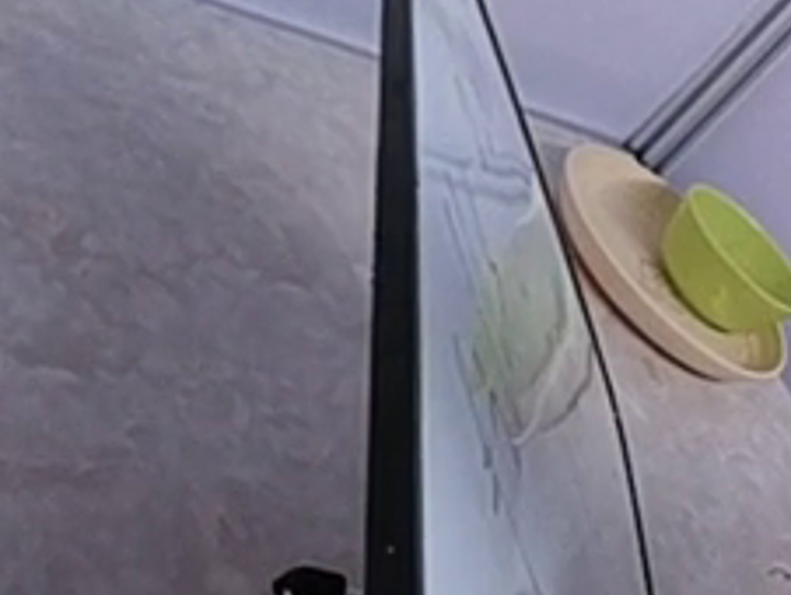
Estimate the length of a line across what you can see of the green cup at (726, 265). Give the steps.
Actual size ≈ 9.7 cm
Edge pixels: (676, 215), (780, 319)
Size in pixels = √((780 − 676)² + (319 − 215)²) = 147 px
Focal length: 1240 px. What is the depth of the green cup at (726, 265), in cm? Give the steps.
Depth = focal length × actual size ÷ size in pixels = 1240 × 9.7 ÷ 147 = 81.8 cm
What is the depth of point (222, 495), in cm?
43.2
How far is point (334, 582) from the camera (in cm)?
43.2
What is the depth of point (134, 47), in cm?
60.4
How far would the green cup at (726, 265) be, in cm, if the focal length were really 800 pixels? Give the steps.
Depth = focal length × actual size ÷ size in pixels = 800 × 9.7 ÷ 147 = 52.8 cm
